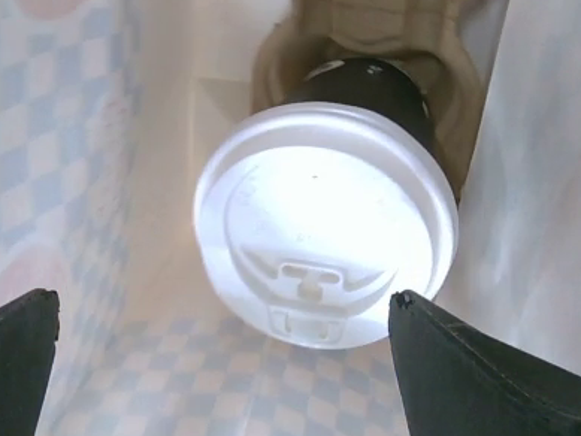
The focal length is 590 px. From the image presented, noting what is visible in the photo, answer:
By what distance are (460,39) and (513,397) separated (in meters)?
0.237

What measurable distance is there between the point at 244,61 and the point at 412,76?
0.102 m

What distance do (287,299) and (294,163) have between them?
54 millimetres

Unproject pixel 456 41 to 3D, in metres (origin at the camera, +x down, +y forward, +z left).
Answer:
(-0.085, 0.288, -0.079)

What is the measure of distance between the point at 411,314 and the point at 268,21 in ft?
0.778

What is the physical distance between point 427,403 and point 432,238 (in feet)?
0.249

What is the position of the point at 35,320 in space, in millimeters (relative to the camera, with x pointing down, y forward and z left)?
(23, 129, 59)

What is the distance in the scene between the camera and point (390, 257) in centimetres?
19.3

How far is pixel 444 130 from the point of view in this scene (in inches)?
12.14

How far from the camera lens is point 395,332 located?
0.148m

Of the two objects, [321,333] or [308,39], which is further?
[308,39]

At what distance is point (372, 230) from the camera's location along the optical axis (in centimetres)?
19.0

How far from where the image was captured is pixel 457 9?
28.4cm

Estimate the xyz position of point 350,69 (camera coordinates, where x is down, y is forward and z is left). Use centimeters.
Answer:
(-6.6, 26.5, -2.6)

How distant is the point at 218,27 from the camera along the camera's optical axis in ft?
1.112

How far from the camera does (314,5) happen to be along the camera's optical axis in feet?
0.927

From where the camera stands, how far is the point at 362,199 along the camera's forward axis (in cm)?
18.5

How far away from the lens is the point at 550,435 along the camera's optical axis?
74mm

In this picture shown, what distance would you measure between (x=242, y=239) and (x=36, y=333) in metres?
0.091
